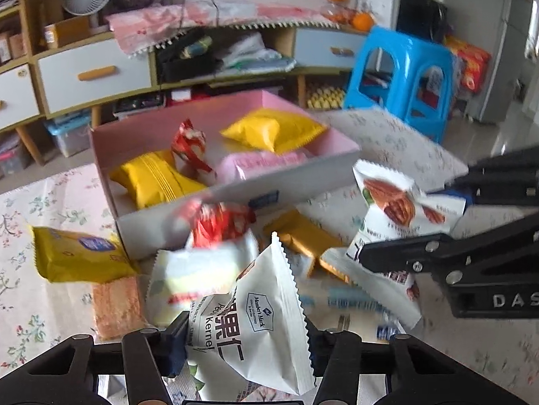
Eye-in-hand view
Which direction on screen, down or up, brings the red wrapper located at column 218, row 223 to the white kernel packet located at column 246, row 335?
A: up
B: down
B
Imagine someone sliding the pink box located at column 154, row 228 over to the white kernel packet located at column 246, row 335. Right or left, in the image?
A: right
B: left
A
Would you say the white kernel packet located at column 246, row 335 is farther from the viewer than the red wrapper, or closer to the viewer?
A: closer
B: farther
A
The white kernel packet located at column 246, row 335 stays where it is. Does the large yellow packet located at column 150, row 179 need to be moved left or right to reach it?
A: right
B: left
A
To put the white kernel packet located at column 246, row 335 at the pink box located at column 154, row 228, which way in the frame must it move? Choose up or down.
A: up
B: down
A
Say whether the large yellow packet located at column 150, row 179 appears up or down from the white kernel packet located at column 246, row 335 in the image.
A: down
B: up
B
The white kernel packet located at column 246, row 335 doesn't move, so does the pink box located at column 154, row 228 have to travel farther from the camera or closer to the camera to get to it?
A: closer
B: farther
A
